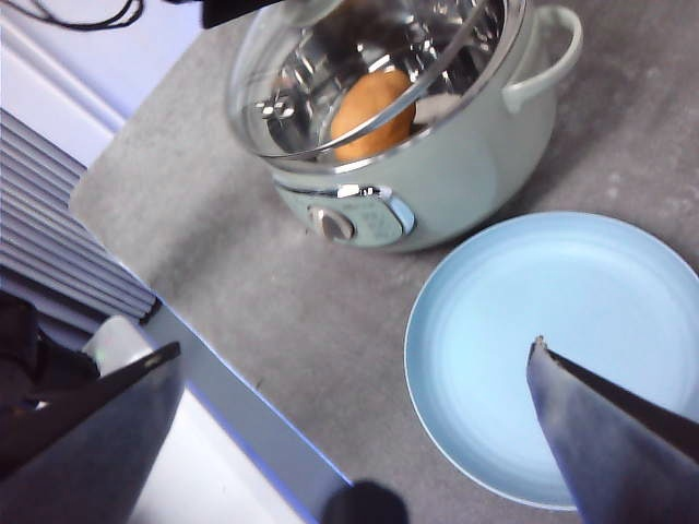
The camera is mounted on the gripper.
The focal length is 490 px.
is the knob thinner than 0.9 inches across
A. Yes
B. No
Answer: B. No
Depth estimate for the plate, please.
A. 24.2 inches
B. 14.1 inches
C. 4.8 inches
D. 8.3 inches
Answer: B. 14.1 inches
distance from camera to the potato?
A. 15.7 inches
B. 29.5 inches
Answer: A. 15.7 inches
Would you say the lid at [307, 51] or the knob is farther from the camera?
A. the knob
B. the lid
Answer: B. the lid
